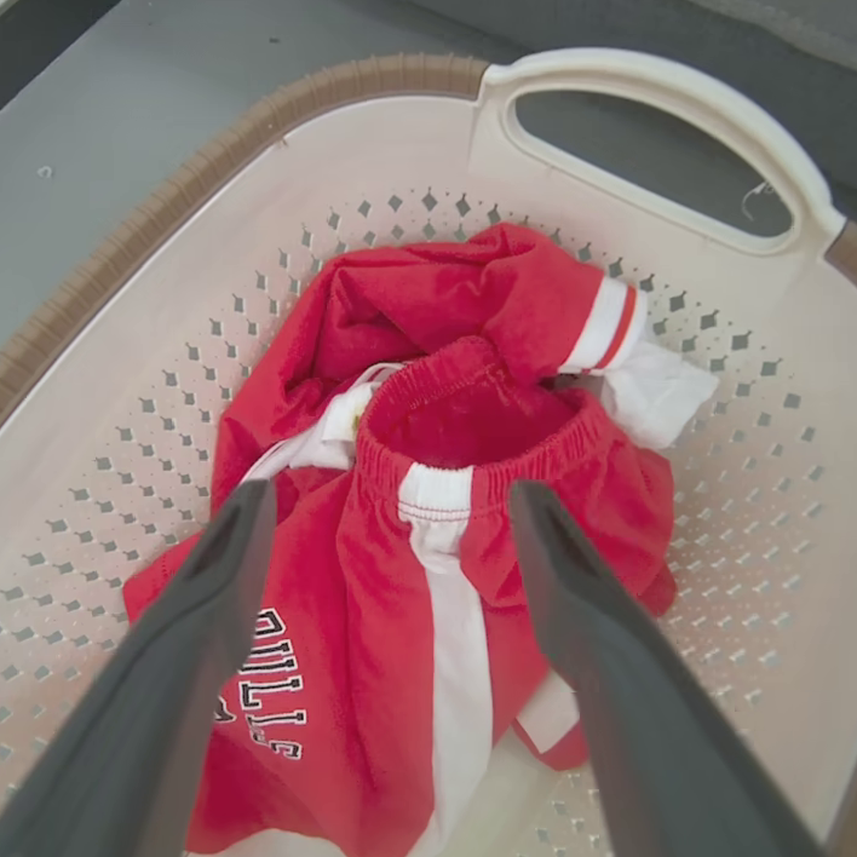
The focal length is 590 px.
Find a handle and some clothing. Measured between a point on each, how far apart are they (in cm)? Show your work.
Handle: at (644, 78), depth ≈ 16.0 cm
Clothing: at (397, 410), depth ≈ 20.4 cm
Difference in the image plane ≈ 11.5 cm
Depth difference = 20.4 − 16.0 = 4.4 cm
Total distance = √(difference in the image plane² + depth difference²) = √(11.5² + 4.4²) = 12.3 cm
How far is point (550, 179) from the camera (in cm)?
20.0
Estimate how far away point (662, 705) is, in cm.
6.4
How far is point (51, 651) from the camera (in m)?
0.200
